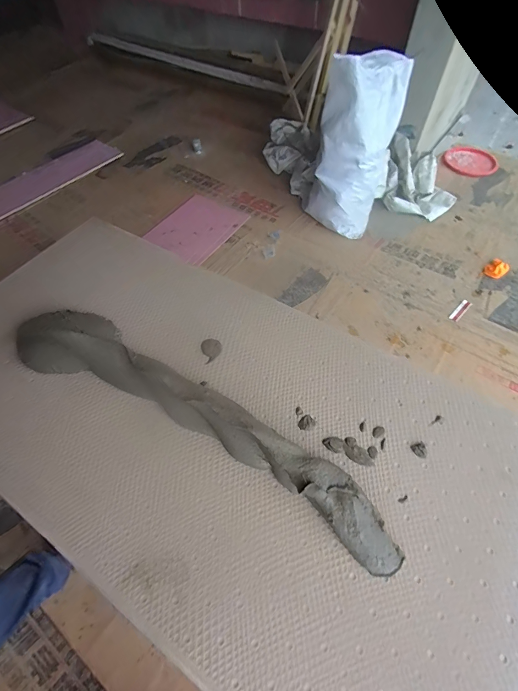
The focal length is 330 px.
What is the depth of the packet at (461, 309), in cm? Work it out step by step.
Endpoints: (468, 301), (451, 320)
Real span ~ 11.3 cm
Apparent span = sqrt((468 - 451)**2 + (320 - 301)**2) = 25 px
Distance from the camera = focal length * real span / apparent span = 330 * 11.3 / 25 = 149.2 cm
